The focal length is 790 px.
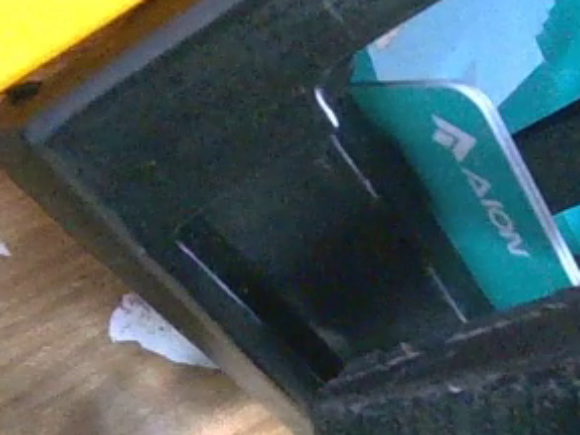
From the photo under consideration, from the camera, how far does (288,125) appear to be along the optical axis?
0.234 feet

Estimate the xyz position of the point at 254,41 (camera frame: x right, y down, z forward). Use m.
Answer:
(-0.003, -0.014, 0.067)

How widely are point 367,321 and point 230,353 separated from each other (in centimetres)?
2.2

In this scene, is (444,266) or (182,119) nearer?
(182,119)

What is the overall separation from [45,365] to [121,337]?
0.011 meters

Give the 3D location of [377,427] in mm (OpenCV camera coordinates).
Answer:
(8, 19, 71)

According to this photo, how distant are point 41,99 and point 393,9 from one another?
0.101 ft

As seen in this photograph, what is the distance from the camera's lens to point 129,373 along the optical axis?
0.108 metres

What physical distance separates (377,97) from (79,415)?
56mm

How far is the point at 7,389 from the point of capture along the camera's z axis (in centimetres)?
9.7

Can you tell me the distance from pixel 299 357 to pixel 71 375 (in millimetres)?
31

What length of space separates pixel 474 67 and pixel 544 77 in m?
0.017

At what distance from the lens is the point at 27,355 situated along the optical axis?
0.098 m

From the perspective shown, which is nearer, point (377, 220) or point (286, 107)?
point (286, 107)

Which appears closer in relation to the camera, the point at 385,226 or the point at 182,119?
the point at 182,119

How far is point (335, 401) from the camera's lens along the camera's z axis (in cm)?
7.3

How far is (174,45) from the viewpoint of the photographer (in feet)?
0.215

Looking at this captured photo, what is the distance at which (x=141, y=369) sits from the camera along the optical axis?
10.9cm

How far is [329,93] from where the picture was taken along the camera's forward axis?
71 mm

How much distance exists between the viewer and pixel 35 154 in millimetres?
69

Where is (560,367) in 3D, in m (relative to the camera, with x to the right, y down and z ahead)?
(0.020, 0.011, 0.058)
